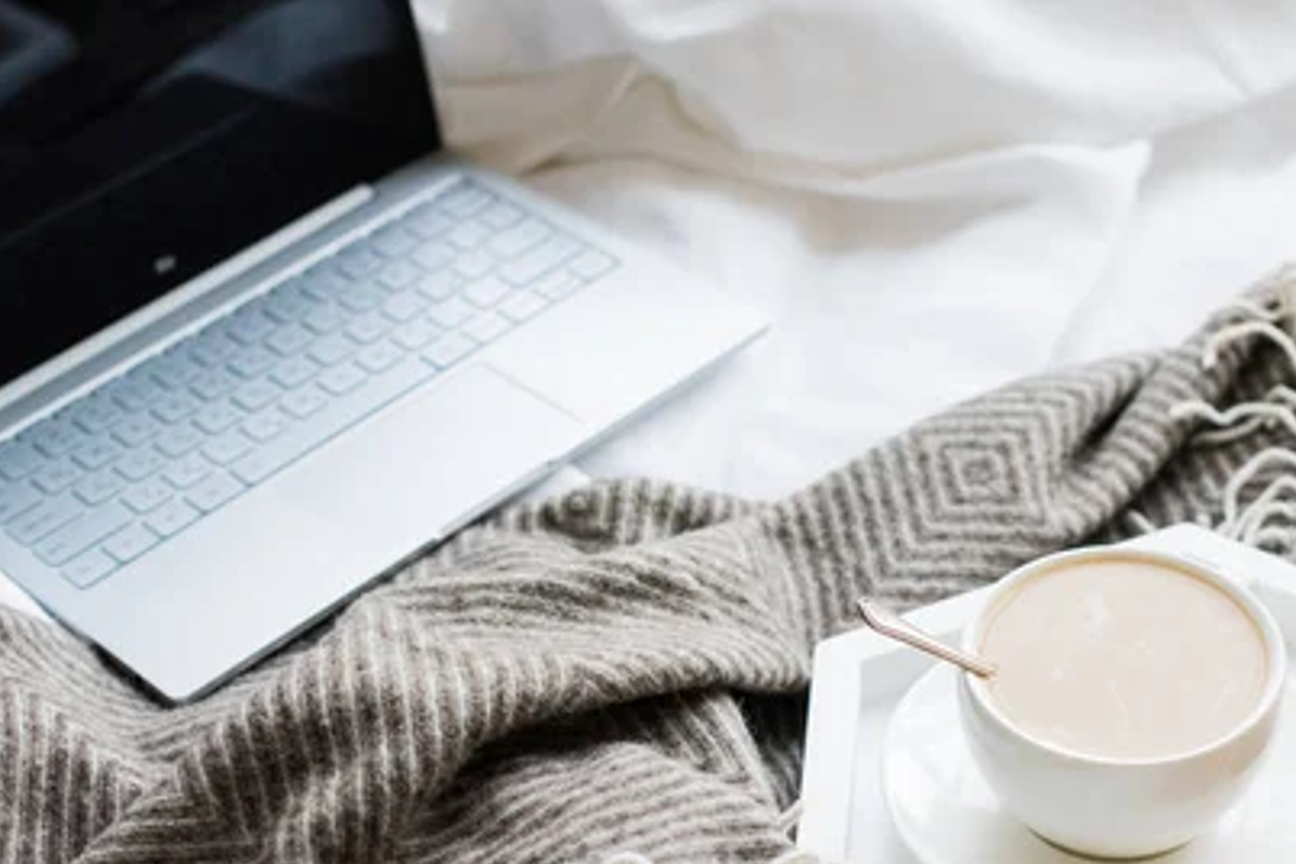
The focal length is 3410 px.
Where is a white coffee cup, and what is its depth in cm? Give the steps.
Pixel: (1117, 781)
Edge pixels: (984, 772), (1278, 710)
Span in the image = √((1278 - 984)² + (772 - 710)²) = 300 px
True span ≈ 9.4 cm
Distance = focal length × true span / span in the image = 3410 × 9.4 / 300 = 106.8 cm
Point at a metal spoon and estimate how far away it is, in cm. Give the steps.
Pixel: (920, 639)
Edge pixels: (855, 607), (991, 675)
Span in the image = √((991 - 855)² + (675 - 607)²) = 152 px
True span ≈ 5.0 cm
Distance = focal length × true span / span in the image = 3410 × 5.0 / 152 = 112.2 cm
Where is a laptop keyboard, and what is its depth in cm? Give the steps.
Pixel: (275, 382)
Edge pixels: (4, 530), (552, 227)
Span in the image = √((552 - 4)² + (530 - 227)²) = 626 px
True span ≈ 25.6 cm
Distance = focal length × true span / span in the image = 3410 × 25.6 / 626 = 139.5 cm
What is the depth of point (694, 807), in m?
1.127
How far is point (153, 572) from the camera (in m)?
1.299
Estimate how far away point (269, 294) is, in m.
1.440
